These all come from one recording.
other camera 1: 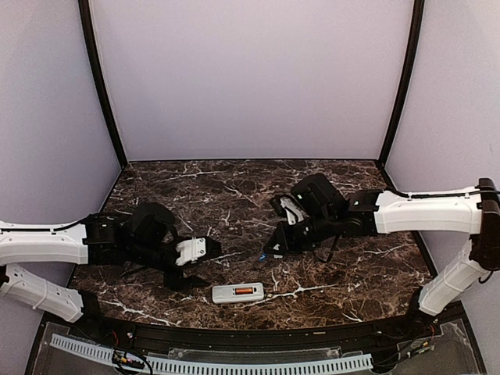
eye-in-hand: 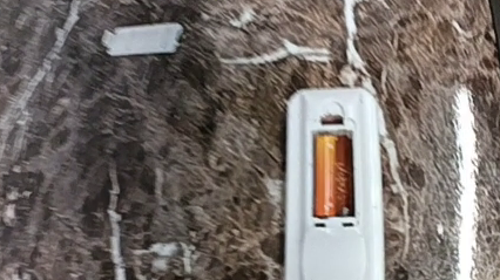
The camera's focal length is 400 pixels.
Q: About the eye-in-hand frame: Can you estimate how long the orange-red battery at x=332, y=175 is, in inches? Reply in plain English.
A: Looks like 1.7 inches.
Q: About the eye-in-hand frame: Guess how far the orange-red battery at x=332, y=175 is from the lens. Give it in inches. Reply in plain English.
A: Its depth is about 8.0 inches.
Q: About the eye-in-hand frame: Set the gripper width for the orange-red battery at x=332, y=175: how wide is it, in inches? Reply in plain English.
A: Around 0.8 inches across.
